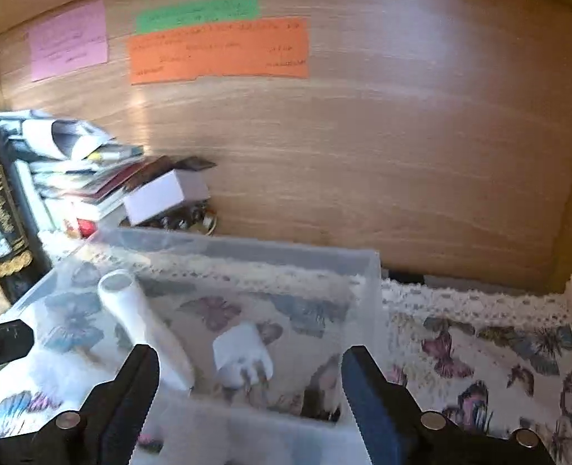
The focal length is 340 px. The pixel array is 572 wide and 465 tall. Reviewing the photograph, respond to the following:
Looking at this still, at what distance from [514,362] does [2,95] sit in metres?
0.740

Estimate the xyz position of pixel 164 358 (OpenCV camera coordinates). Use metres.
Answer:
(-0.087, 0.090, 0.224)

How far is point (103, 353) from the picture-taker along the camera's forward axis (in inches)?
9.75

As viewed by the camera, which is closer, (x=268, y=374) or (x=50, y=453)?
(x=50, y=453)

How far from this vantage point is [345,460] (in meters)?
0.180

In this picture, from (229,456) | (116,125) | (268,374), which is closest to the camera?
(229,456)

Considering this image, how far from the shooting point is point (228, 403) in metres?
0.217

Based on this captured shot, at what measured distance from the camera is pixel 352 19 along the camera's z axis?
281mm

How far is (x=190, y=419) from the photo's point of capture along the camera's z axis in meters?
0.204

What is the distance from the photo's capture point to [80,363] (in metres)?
0.234

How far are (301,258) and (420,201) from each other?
0.162 meters

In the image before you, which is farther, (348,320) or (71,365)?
(348,320)

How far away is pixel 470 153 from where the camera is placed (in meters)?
0.315

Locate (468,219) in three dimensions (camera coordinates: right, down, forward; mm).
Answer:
(203, -18, 346)

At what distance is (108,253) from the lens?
0.322m

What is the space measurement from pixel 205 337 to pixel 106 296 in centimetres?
9.5

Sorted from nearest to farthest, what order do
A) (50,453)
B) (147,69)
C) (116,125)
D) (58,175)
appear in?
(50,453) → (58,175) → (147,69) → (116,125)

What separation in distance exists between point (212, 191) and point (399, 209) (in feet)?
0.701

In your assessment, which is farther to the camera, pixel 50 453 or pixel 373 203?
pixel 373 203

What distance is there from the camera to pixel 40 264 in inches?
12.15

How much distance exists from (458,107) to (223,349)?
308 millimetres

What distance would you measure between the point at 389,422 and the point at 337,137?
30.7 centimetres

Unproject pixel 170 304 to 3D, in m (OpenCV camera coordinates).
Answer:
(-0.110, 0.068, 0.309)
